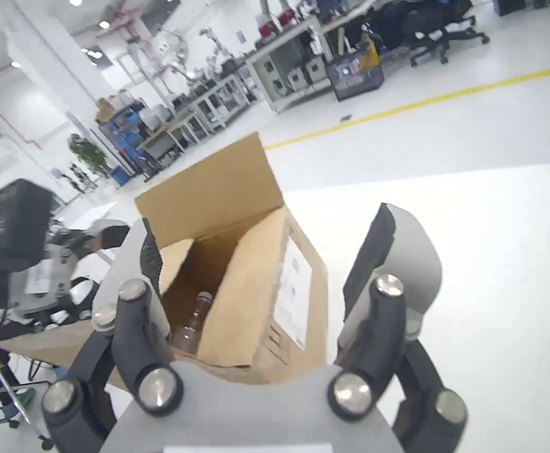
- Depth estimate for point (430, 349), please. In cm, please.
- It's roughly 30.9 centimeters from the lens.
- Compared with point (59, 265), is point (335, 323) farther from the camera?
- Yes
- At what distance from the camera does point (96, 109) appear? In cm, please.
- That's 484.4 centimeters.
- What's the camera's distance to point (455, 317)? In cm, please.
- Close to 31.7 centimeters.
- Which is at a greater distance from the camera, point (430, 69) or point (11, 116)?
- Looks like point (11, 116).
